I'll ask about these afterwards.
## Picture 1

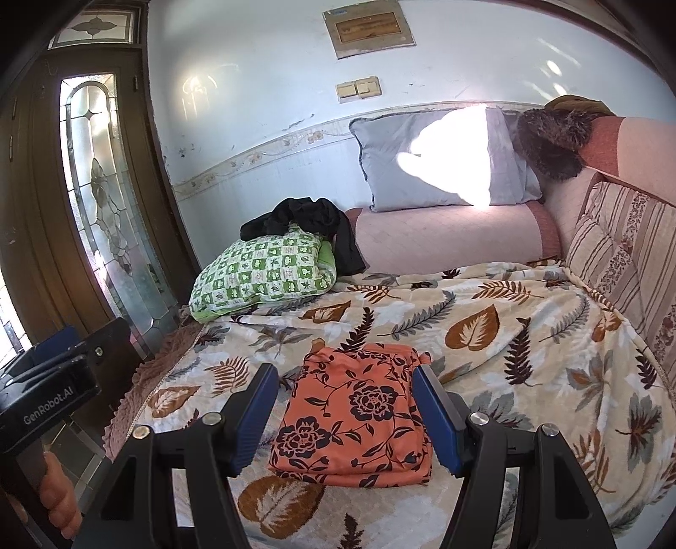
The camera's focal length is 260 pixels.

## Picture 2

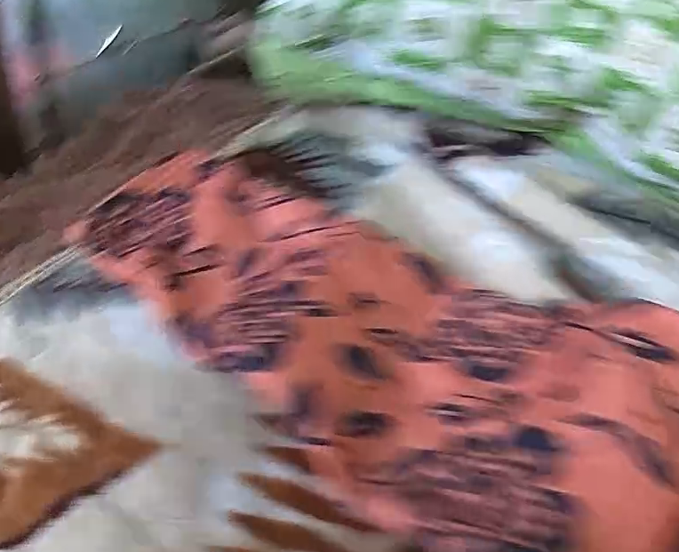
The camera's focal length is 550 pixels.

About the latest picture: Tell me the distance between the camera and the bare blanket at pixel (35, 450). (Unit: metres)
0.234 metres
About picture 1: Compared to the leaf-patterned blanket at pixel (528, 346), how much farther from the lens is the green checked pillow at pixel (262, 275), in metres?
0.311 metres
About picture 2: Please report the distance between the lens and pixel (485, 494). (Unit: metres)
0.185 metres
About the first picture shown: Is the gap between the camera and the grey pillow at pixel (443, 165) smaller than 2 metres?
yes
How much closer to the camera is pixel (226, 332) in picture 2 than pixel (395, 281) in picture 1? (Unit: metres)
0.528 metres
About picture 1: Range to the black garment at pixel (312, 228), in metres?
0.871 metres
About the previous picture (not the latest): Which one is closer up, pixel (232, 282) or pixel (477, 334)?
pixel (477, 334)
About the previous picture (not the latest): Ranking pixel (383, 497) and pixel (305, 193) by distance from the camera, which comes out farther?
pixel (305, 193)
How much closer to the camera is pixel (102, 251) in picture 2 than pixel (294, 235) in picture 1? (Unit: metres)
0.497 metres
